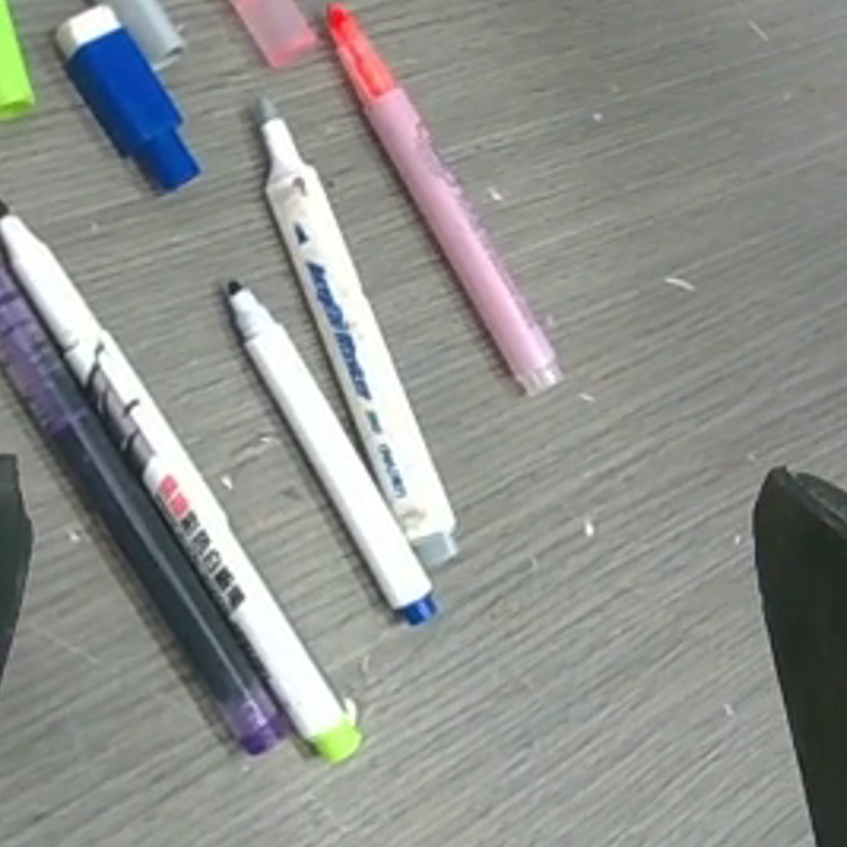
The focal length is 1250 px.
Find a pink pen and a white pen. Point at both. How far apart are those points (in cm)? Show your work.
Pink pen: pixel (394, 122), depth ≈ 29.6 cm
White pen: pixel (360, 505), depth ≈ 27.0 cm
Offset in the image plane ≈ 8.8 cm
Depth offset = 29.6 - 27.0 = 2.6 cm
Distance = √(offset in the image plane² + depth offset²) = √(8.8² + 2.6²) = 9.2 cm
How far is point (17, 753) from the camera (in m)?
0.231
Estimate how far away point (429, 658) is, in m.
0.279
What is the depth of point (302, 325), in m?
0.280
